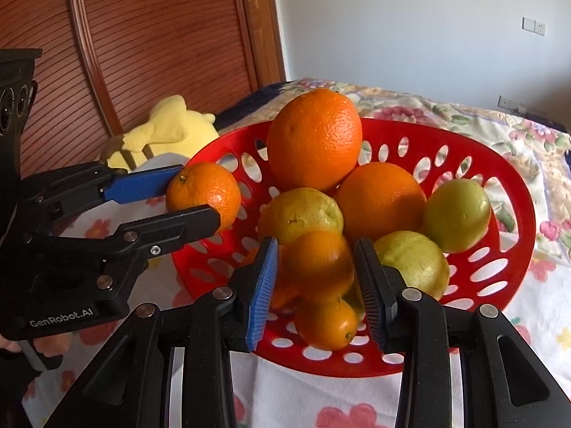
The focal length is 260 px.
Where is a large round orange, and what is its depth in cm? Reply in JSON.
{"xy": [314, 141], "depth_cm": 18.8}
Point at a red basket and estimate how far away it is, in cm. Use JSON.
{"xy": [205, 266], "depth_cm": 14.7}
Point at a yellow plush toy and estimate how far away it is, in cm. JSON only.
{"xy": [174, 129], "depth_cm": 58.4}
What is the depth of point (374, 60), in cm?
177.3
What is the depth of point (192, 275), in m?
0.13
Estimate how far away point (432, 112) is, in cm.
96.4
